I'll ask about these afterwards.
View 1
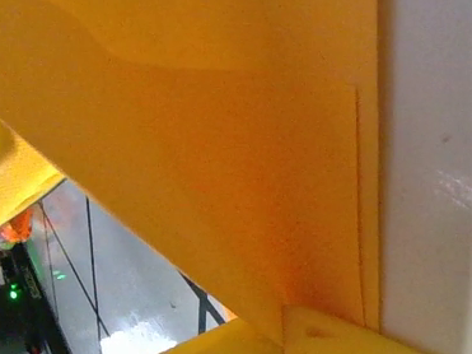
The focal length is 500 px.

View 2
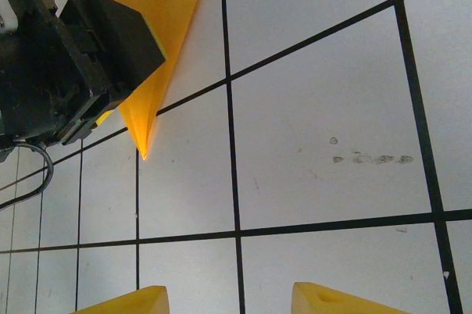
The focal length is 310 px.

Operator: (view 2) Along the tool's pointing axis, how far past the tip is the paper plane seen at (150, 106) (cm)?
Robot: 17.4 centimetres
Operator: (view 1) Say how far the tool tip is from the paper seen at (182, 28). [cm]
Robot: 5.7 centimetres
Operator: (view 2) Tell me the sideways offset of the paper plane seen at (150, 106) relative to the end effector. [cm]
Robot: 5.8 centimetres to the left
